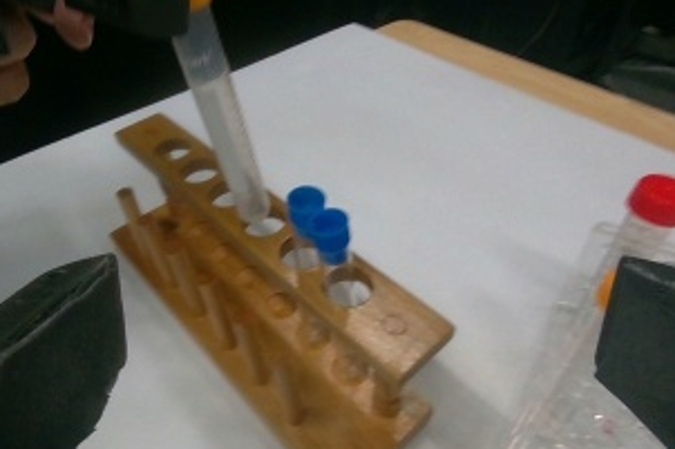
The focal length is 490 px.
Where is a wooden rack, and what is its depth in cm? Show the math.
Location: (318, 358)
Opposite edges: (123, 144), (412, 433)
Apparent span = √((412 − 123)² + (433 − 144)²) = 409 px
Real span ≈ 24.2 cm
Distance from the camera = focal length × real span ÷ apparent span = 490 × 24.2 ÷ 409 = 29.0 cm
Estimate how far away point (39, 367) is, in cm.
6.2
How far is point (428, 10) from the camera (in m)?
1.55
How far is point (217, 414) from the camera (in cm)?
26.6
